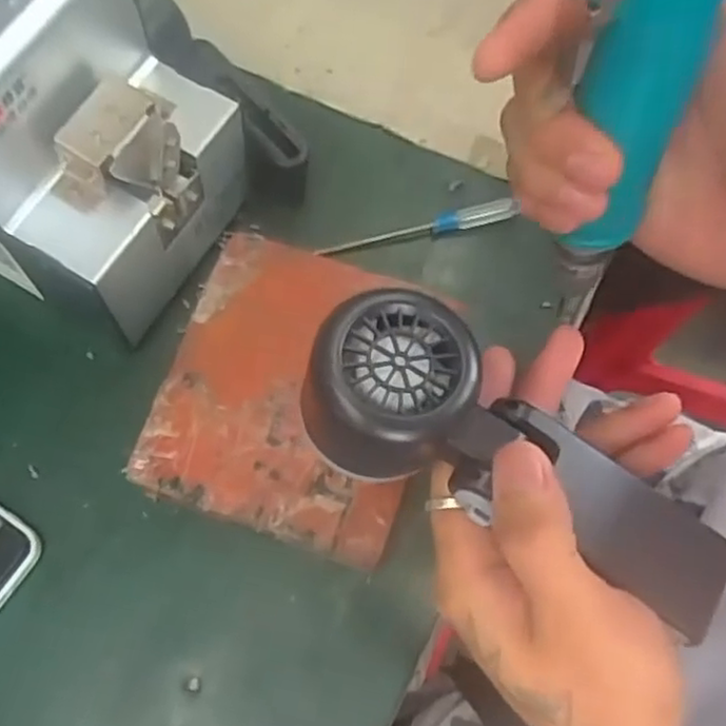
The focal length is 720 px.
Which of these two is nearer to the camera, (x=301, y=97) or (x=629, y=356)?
(x=301, y=97)

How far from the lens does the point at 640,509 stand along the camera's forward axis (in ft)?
0.84

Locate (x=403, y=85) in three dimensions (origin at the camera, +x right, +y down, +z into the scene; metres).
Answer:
(0.024, -0.176, 0.486)

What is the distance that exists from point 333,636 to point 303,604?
22 mm

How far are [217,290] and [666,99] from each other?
0.22m

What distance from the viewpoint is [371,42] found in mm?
501

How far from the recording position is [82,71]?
0.35 m

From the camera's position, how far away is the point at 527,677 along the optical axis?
0.23 m

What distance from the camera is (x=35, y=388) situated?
396 millimetres

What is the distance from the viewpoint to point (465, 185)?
17.96 inches

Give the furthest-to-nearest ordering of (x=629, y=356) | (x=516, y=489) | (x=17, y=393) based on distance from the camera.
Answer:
1. (x=629, y=356)
2. (x=17, y=393)
3. (x=516, y=489)

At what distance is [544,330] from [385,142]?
0.516ft

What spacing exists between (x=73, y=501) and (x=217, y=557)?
8.5cm

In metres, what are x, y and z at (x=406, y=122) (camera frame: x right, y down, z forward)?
(0.026, -0.149, 0.473)

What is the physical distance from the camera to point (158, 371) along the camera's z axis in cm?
40.4

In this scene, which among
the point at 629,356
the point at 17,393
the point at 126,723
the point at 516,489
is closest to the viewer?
the point at 516,489

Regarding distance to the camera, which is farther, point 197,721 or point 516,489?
point 197,721

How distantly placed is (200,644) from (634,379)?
851mm

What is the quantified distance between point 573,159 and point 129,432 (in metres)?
0.26

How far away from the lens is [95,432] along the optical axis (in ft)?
1.27

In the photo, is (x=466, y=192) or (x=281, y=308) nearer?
(x=281, y=308)

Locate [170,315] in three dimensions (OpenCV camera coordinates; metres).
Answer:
(-0.112, -0.027, 0.413)

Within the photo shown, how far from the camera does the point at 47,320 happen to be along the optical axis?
1.340 feet
